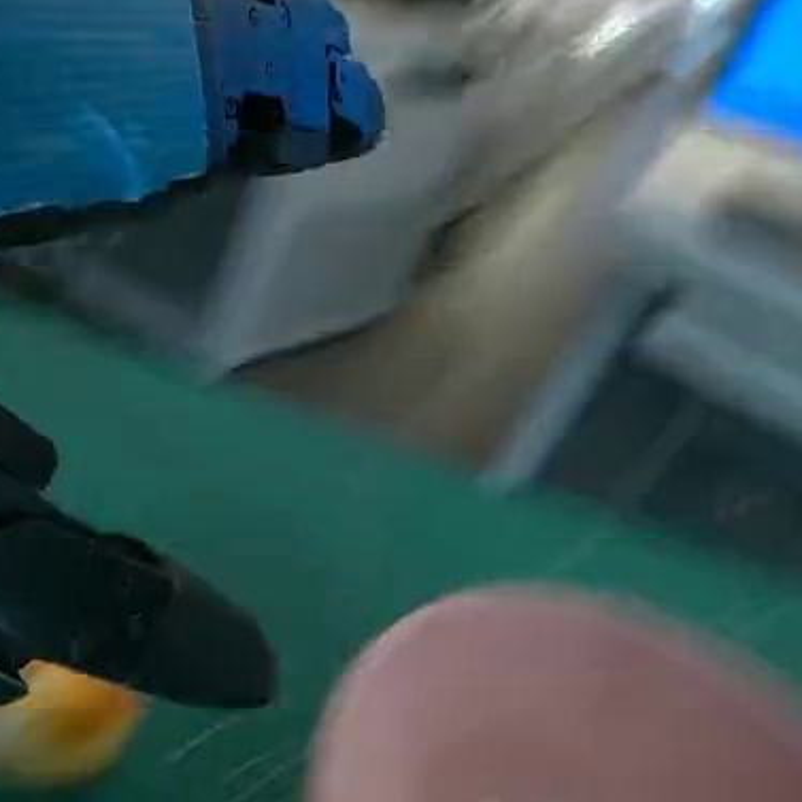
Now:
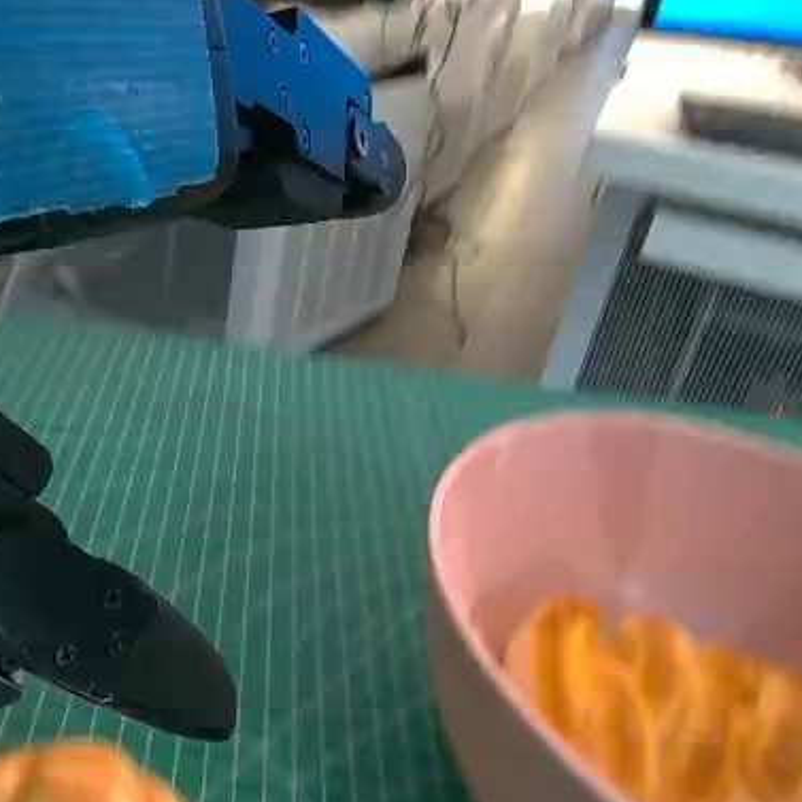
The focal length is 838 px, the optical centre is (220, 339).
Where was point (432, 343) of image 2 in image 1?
[412, 368]
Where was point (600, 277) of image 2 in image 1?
[593, 352]
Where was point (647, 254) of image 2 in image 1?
[642, 353]
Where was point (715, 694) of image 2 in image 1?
out of view
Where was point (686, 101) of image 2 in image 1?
[724, 196]
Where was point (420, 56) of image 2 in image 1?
[468, 76]
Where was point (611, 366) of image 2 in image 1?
[581, 442]
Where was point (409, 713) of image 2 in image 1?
out of view
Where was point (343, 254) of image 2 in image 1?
[343, 260]
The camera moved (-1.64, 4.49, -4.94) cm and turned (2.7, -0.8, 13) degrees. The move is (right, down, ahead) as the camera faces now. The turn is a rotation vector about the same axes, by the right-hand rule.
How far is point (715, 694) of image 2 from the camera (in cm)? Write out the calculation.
In image 1: out of view, so can't triangulate
Depth: about 24.7 cm
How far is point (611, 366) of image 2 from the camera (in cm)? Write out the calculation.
In image 1: (581, 442)
Lens distortion: small
Without the rotation = (581, 442) rotated by (-2.7, 0.8, -13) degrees = (615, 396)
Shift in y = 396 - 366 = 30 px
Pixels from centre = 396 - 339 = 57 px
Depth = (focal length * move down - pixels from centre * move ahead) / shift = (838 * 4.49 - 57 * (-4.94)) / 30 = (3762.62 - (-281.58)) / 30 = 4044.2 / 30 = 134.8 cm
